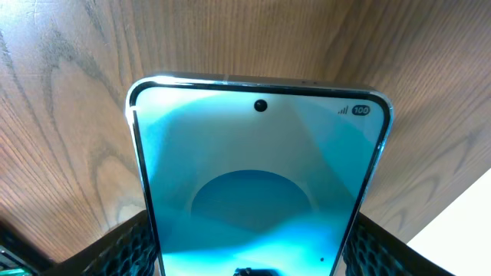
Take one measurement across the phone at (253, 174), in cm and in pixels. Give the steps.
Physical size ≈ 7.1 cm
Edge pixels: (140, 174), (372, 174)
Apparent size = 372 − 140 = 232 px
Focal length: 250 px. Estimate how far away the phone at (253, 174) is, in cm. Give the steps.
Depth = focal length × physical size ÷ apparent size = 250 × 7.1 ÷ 232 = 7.7 cm
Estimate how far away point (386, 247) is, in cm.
6.7
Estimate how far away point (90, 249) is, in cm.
6.5
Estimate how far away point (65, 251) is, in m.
0.396
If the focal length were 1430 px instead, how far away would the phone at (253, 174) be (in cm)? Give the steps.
Depth = focal length × physical size ÷ apparent size = 1430 × 7.1 ÷ 232 = 43.8 cm
